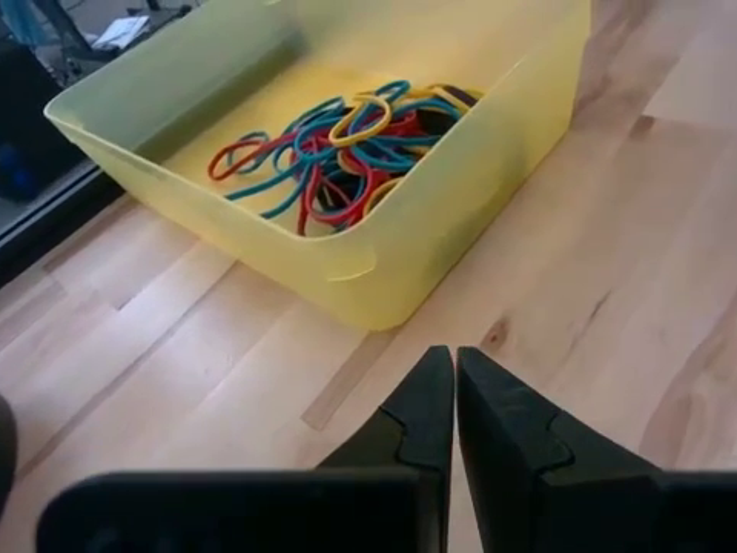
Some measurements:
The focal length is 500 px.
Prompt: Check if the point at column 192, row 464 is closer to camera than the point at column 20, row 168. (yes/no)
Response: yes

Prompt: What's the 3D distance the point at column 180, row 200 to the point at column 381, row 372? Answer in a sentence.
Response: The distance from the point at column 180, row 200 to the point at column 381, row 372 is 4.7 inches.

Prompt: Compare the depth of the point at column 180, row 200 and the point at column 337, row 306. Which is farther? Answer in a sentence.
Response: In terms of distance to the camera, between the point at column 180, row 200 and the point at column 337, row 306 the larger belongs to the point at column 180, row 200.

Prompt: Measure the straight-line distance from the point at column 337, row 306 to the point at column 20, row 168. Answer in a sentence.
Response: distance from the point at column 337, row 306 to the point at column 20, row 168 is roughly 97.0 inches

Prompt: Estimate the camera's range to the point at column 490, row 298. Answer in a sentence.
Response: In camera coordinates, the point at column 490, row 298 has a depth of 7.9 inches.

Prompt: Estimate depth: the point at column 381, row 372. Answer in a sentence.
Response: From where the picture was taken, the point at column 381, row 372 is about 7.6 inches away.

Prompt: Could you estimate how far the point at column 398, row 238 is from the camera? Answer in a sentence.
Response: The point at column 398, row 238 lies at roughly 7.0 inches from the camera.

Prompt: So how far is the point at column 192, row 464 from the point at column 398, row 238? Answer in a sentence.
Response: The distance from the point at column 192, row 464 to the point at column 398, row 238 is 4.5 inches.

